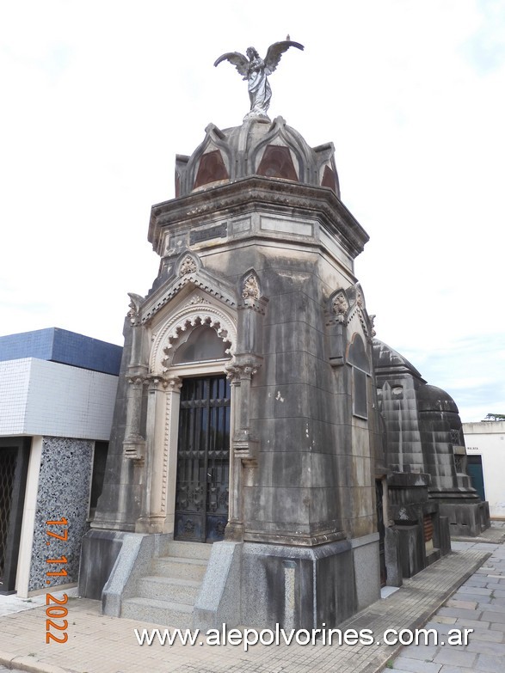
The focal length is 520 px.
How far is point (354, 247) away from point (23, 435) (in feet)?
26.5

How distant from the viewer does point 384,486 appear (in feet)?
38.6

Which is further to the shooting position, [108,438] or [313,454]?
[108,438]

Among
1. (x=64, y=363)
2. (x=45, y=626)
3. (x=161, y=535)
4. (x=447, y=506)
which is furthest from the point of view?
(x=447, y=506)

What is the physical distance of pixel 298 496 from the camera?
8234 mm

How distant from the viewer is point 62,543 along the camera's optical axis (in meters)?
10.5

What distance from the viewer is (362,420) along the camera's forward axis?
10438 millimetres

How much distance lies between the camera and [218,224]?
34.0ft

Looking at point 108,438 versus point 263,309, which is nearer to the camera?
point 263,309

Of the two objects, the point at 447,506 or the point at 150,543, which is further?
the point at 447,506

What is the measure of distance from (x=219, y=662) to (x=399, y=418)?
1537cm

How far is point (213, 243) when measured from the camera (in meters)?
10.3

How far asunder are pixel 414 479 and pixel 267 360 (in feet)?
21.7

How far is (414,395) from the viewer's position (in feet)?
67.3

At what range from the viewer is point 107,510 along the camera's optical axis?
9906 millimetres

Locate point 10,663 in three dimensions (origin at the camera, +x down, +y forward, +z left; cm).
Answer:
(412, 653, 304)

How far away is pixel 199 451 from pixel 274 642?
3619 millimetres

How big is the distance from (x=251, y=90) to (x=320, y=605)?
11.2 m

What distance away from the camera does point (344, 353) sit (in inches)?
381

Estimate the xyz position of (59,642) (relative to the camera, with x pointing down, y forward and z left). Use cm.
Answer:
(422, 715, 265)

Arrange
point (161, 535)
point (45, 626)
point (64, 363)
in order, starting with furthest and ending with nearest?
1. point (64, 363)
2. point (161, 535)
3. point (45, 626)

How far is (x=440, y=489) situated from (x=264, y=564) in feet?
47.8

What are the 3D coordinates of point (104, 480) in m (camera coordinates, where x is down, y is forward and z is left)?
(2.85, 10.30, 2.94)
